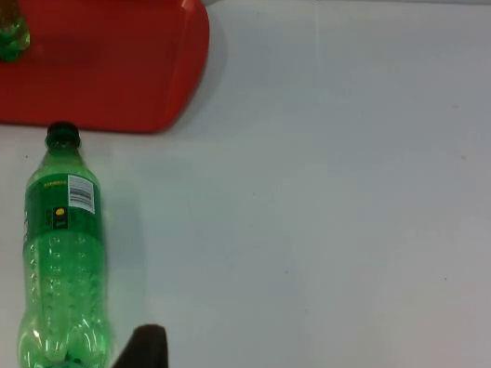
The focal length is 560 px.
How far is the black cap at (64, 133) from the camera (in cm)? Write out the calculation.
True span ≈ 2.8 cm
Opposite edges: (48, 133), (78, 134)
Span in pixels = sqrt((78 - 48)^2 + (134 - 133)^2) = 30 px
Distance from the camera = focal length * true span / span in pixels = 560 * 2.8 / 30 = 52.3 cm
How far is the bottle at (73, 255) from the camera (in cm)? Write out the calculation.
True span ≈ 5.9 cm
Opposite edges: (23, 255), (104, 255)
Span in pixels = 104 - 23 = 81 px
Distance from the camera = focal length * true span / span in pixels = 560 * 5.9 / 81 = 40.8 cm
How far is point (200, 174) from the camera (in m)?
0.538
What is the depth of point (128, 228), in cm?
49.8
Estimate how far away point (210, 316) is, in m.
0.440
